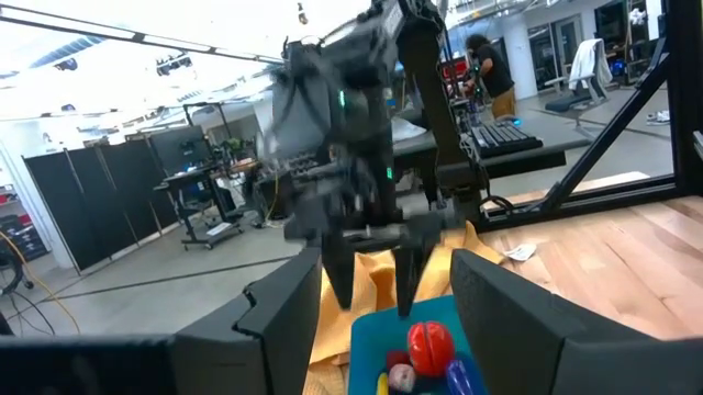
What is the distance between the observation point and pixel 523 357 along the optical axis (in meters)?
0.068

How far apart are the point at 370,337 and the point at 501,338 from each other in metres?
0.343

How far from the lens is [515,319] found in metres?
0.070

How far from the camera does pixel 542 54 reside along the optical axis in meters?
4.279

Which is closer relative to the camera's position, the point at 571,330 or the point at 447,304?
the point at 571,330

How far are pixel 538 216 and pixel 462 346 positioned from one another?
1.179 feet

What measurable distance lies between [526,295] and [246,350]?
0.056m

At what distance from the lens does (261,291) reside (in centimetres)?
7.5

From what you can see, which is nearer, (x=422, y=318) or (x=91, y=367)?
(x=91, y=367)

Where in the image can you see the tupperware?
(374, 346)

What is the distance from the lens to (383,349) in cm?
39.7

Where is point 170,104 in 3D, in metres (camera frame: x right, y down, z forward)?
(-2.393, -1.237, 4.616)

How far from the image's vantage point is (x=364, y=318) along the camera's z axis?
1.317 feet

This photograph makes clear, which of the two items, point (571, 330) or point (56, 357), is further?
point (571, 330)

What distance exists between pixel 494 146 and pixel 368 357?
670mm

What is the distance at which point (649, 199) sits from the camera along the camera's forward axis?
58.7cm

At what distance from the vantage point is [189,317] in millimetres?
2382

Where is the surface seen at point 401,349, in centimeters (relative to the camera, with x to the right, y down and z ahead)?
(5.3, 16.9, 40.0)
